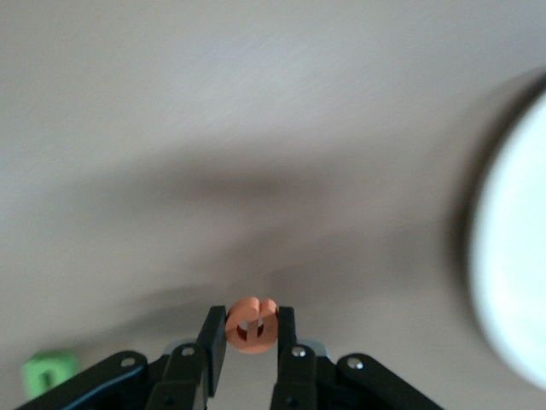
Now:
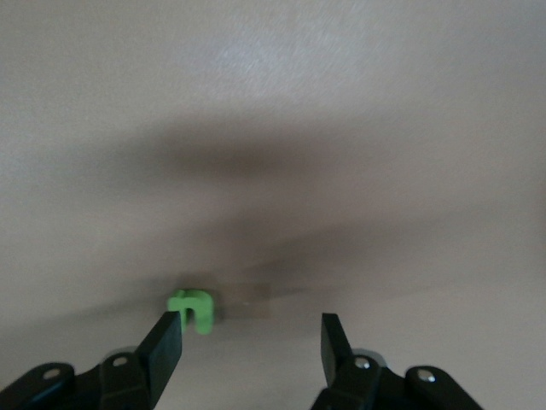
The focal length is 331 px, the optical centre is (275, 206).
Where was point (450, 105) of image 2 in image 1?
[278, 162]
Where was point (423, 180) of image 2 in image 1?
[265, 233]
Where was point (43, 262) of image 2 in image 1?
out of view
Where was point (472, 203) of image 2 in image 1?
[317, 252]
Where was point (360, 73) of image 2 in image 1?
[187, 138]
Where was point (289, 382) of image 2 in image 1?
out of view
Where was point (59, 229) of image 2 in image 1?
out of view
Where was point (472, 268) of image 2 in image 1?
[329, 314]
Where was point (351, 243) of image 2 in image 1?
[204, 297]
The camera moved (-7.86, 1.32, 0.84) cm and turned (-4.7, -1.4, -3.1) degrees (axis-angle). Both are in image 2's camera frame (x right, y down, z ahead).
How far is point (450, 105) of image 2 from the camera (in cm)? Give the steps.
In image 1: (278, 162)
Lens distortion: small
Corrected for the turn = (278, 162) rotated by (4.7, 1.4, 3.1) degrees = (289, 134)
Disparity in x = 289 - 450 = -161 px
Pixels from centre = 289 - 275 = 14 px
Depth = (focal length × move right - pixels from centre × move ahead) / disparity = (331 × (-7.86) - 14 × 0.84) / (-161) = (-2601.66 - 11.76) / (-161) = -2613.42 / (-161) = 16.2 cm
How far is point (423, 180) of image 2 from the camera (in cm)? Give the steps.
In image 1: (265, 233)
Lens distortion: small
Corrected for the turn = (265, 233) rotated by (4.7, 1.4, 3.1) degrees = (272, 205)
Disparity in x = 272 - 423 = -151 px
Pixels from centre = 272 - 275 = -3 px
Depth = (focal length × move right - pixels from centre × move ahead) / disparity = (331 × (-7.86) - (-3) × 0.84) / (-151) = (-2601.66 - (-2.52)) / (-151) = -2599.14 / (-151) = 17.2 cm
